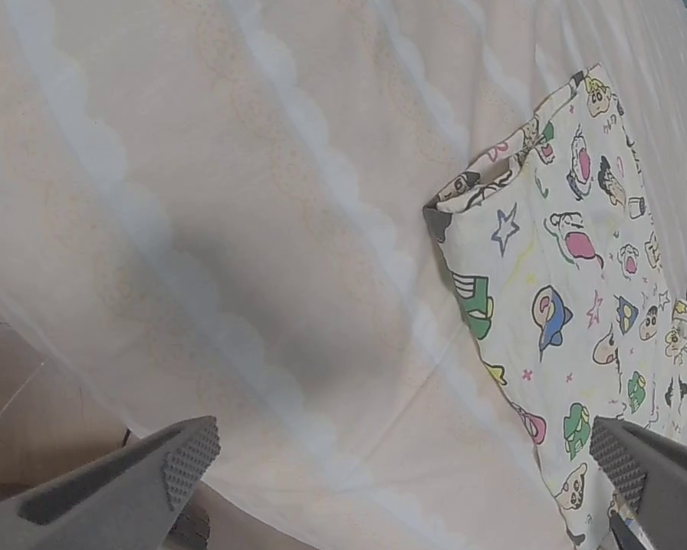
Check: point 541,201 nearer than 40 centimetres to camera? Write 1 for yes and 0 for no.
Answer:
1
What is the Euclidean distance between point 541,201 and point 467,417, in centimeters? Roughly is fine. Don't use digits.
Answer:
Fourteen centimetres
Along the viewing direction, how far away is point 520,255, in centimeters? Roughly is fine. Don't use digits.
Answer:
Twenty centimetres
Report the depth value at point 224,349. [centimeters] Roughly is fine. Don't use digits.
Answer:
Fifteen centimetres
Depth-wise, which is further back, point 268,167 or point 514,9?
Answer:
Point 514,9
